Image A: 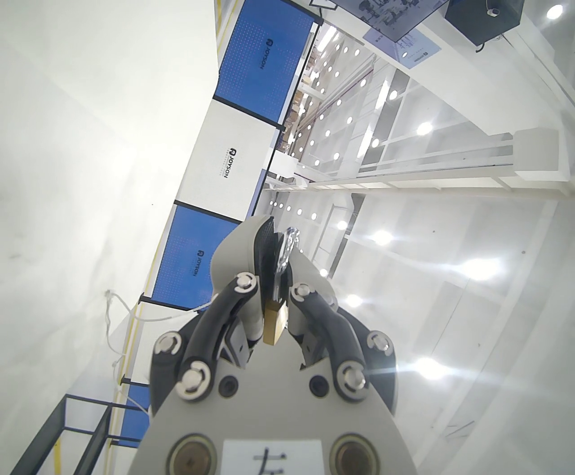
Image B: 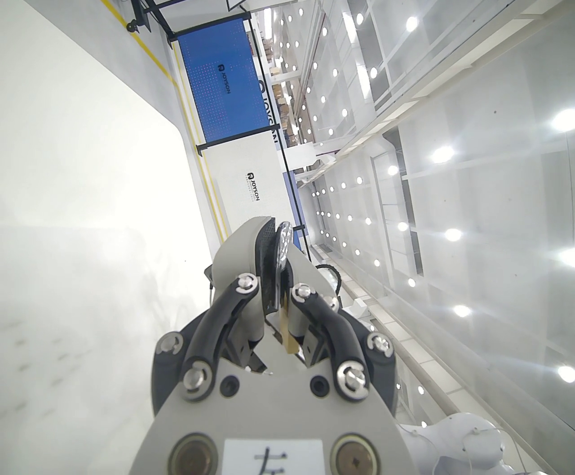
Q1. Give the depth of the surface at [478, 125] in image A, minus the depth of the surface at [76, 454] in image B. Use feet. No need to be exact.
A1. 10

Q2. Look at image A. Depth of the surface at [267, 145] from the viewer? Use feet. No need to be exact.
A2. 9

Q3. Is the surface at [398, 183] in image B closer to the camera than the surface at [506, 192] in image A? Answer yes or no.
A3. No.

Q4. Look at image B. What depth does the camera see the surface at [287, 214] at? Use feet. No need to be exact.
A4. 10

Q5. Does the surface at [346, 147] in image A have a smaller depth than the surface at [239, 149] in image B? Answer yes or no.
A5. No.

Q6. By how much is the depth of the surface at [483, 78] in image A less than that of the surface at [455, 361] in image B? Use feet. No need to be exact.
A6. 18

